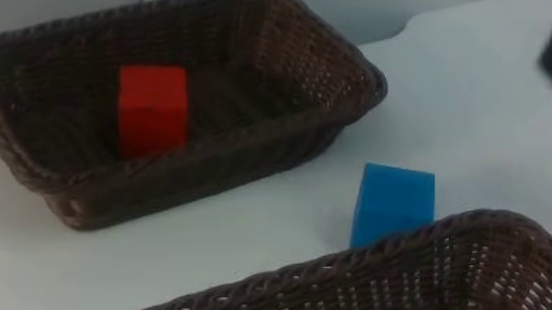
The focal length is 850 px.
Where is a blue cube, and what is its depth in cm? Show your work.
Location: (395, 200)
Opposite edges: (357, 204), (434, 216)
Span in pixels = sqrt((434 - 357)^2 + (216 - 204)^2) = 78 px
Real span ≈ 5.1 cm
Distance = focal length * real span / span in pixels = 850 * 5.1 / 78 = 55.6 cm
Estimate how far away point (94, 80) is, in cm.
70.1
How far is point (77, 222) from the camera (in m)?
0.59
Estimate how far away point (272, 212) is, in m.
0.63
